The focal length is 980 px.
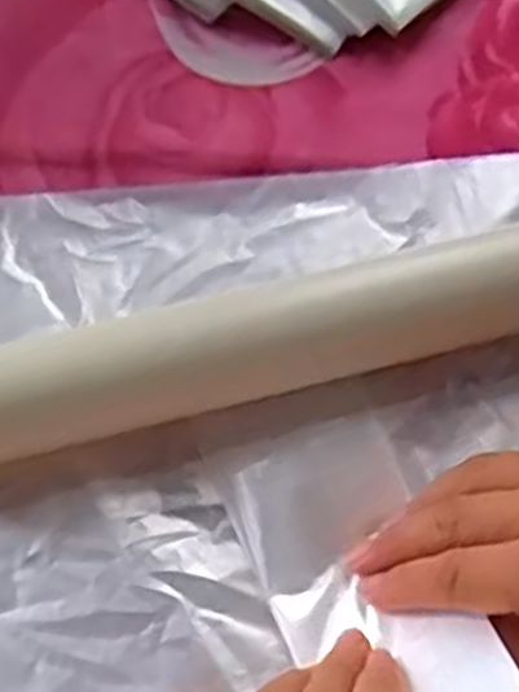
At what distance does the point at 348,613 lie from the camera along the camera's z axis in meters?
0.323

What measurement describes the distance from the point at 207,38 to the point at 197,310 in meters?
0.144

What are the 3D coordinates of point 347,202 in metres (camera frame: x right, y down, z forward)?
(0.036, -0.057, 0.399)

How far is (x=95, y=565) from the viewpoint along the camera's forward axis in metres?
0.338

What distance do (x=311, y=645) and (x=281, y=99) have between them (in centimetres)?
22.9

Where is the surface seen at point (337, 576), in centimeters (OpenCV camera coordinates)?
(2.7, 8.0, 33.2)

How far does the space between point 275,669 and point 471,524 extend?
0.084 metres

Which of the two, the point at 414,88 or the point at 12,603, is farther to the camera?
the point at 414,88

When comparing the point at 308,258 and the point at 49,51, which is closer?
the point at 308,258

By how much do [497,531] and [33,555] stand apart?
0.528ft

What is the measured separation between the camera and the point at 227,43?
0.437 metres

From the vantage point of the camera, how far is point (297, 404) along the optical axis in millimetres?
364

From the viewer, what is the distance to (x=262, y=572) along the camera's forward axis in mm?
330

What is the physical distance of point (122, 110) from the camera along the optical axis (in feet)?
1.395

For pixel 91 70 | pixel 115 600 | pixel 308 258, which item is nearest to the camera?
pixel 115 600

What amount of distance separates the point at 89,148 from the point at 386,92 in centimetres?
12.5

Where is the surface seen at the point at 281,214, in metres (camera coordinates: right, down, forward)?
(0.009, -0.052, 0.399)

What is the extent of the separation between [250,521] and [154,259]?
11.6 cm

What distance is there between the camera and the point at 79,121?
0.423 metres

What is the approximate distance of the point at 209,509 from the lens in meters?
0.346

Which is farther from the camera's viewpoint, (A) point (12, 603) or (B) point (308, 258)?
(B) point (308, 258)

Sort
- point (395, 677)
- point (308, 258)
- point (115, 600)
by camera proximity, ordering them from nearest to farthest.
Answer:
point (395, 677) < point (115, 600) < point (308, 258)

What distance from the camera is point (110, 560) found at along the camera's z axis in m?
0.338
